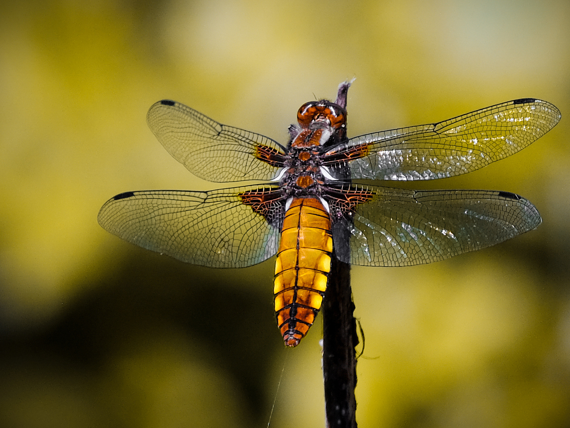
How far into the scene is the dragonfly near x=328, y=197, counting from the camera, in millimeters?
85mm
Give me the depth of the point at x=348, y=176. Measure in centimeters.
8.7cm
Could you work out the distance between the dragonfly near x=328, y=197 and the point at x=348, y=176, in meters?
0.005m
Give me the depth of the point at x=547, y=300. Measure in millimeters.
126mm
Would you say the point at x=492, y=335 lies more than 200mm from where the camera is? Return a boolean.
False
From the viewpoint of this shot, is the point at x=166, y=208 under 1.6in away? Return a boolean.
False
